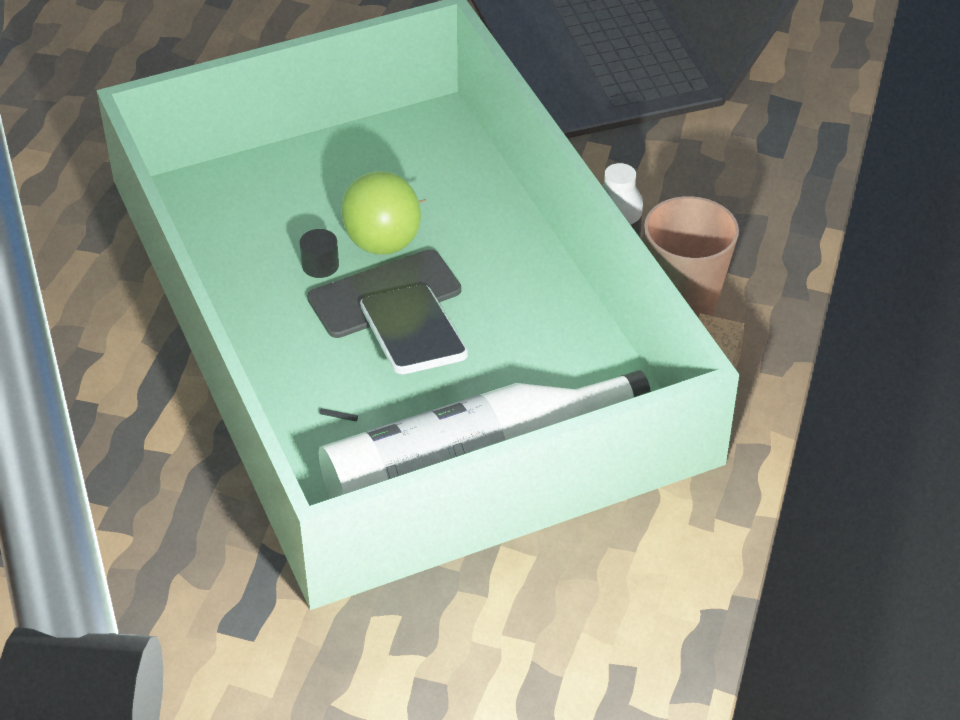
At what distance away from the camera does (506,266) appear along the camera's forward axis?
185.5 cm

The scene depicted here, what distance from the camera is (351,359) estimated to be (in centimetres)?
176.8

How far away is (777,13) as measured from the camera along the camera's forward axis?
1.967 metres

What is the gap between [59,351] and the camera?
177.9 cm

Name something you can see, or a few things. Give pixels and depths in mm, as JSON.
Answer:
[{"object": "cylinder", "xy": [319, 253], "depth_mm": 1821}]

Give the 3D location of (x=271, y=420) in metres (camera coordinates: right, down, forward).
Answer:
(-0.193, 0.056, 1.715)

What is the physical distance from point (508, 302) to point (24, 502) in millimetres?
806

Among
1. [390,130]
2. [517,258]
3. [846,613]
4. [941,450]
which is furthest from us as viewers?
[941,450]

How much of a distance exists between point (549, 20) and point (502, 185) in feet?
0.917

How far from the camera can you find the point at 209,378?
5.650 ft

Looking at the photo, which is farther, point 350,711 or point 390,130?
point 390,130

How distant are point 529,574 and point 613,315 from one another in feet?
1.042

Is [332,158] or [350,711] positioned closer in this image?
[350,711]

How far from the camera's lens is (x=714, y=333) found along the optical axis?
1732mm

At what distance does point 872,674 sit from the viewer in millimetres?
2349

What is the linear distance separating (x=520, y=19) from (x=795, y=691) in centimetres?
90.3

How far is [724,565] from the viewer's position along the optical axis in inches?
63.14

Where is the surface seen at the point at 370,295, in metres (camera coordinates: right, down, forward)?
(-0.107, -0.063, 1.815)
